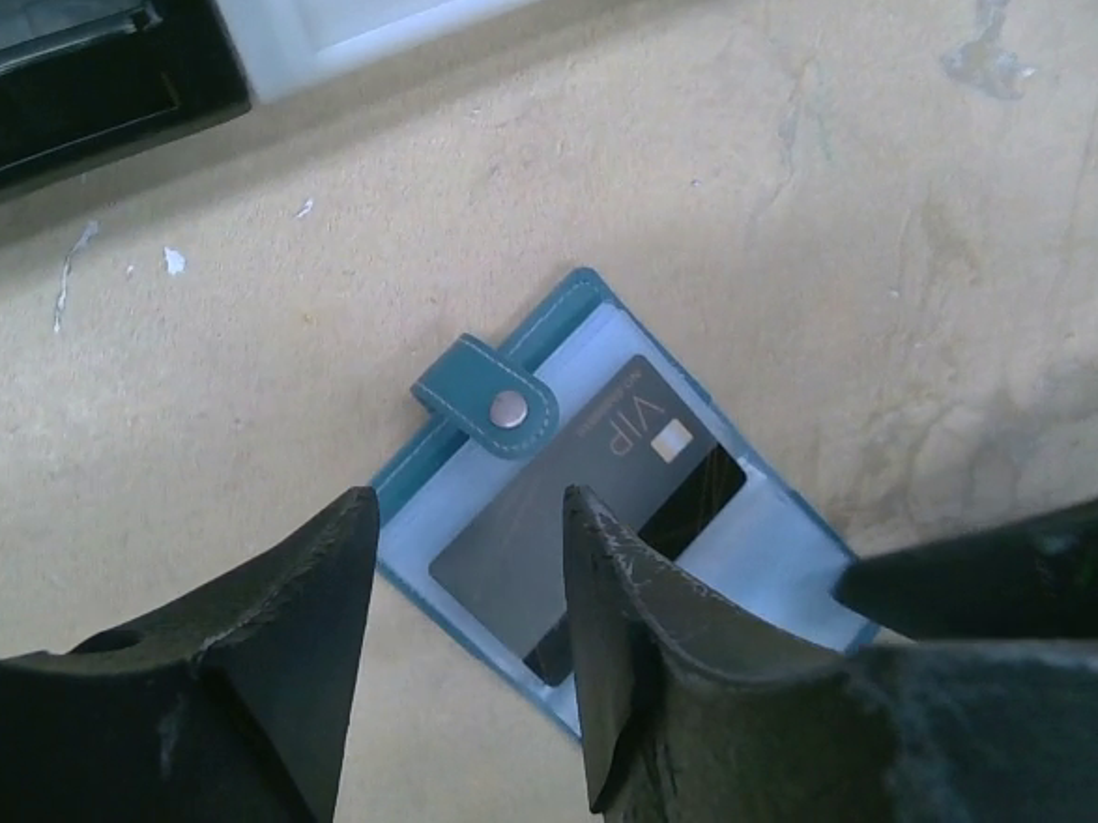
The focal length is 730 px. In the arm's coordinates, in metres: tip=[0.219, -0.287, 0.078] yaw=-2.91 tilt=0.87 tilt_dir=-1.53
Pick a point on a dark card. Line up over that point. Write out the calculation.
Dark card: pixel (638, 447)
Spot straight below the gripper: (435, 474)
Offset right in the image ≈ 0.058 m
Offset up in the image ≈ 0.007 m
Image right, in the arm's axes = (cos(yaw), sin(yaw)) = (cos(-2.91), sin(-2.91)) = (-0.973, -0.230)
Image up, in the arm's axes = (-sin(yaw), cos(yaw)) = (0.230, -0.973)
Move = offset right · image right + offset up · image up = 0.058 · (-0.973, -0.230) + 0.007 · (0.230, -0.973) = (-0.055, -0.020) m
Target = tip + move = (0.219, -0.287) + (-0.055, -0.020) = (0.164, -0.307) m
Length of the move = √((-0.055)² + (-0.020)²) = 0.059 m
Lined up before the move (within 0.02 m)? 0.059 ≥ 0.02, so no
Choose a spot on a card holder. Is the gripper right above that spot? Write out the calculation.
Card holder: pixel (505, 403)
Spot straight below the gripper: (435, 474)
Offset right in the image ≈ 0.014 m
Offset up in the image ≈ 0.019 m
Image right, in the arm's axes = (cos(yaw), sin(yaw)) = (cos(-2.91), sin(-2.91)) = (-0.973, -0.230)
Image up, in the arm's axes = (-sin(yaw), cos(yaw)) = (0.230, -0.973)
Move = offset right · image right + offset up · image up = 0.014 · (-0.973, -0.230) + 0.019 · (0.230, -0.973) = (-0.009, -0.022) m
Target = tip + move = (0.219, -0.287) + (-0.009, -0.022) = (0.210, -0.309) m
Length of the move = √((-0.009)² + (-0.022)²) = 0.024 m
Lined up (within 0.02 m)? 0.024 ≥ 0.02, so no
